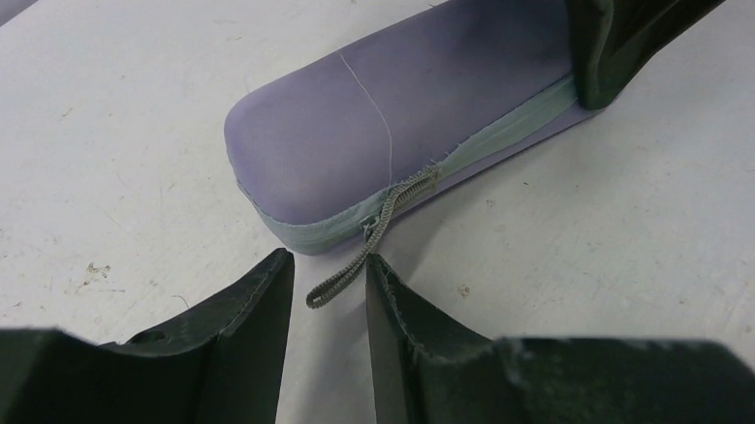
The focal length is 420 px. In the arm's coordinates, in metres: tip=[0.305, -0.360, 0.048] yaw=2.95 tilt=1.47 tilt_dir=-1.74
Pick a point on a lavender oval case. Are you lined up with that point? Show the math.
Lavender oval case: at (399, 120)
Going straight down, the gripper lands at: (347, 294)
Offset right in the picture ≈ 0.031 m
Offset up in the picture ≈ 0.039 m
Picture right, in the arm's axes = (cos(yaw), sin(yaw)) = (cos(2.95), sin(2.95)) = (-0.982, 0.190)
Picture up, in the arm's axes = (-sin(yaw), cos(yaw)) = (-0.190, -0.982)
Move = offset right × picture right + offset up × picture up = 0.031 × (-0.982, 0.190) + 0.039 × (-0.190, -0.982) = (-0.038, -0.032) m
Goal = tip + move = (0.305, -0.360) + (-0.038, -0.032) = (0.267, -0.392) m
Distance to move = √((-0.038)² + (-0.032)²) = 0.050 m
Lined up (within 0.02 m)? 0.050 ≥ 0.02, so no
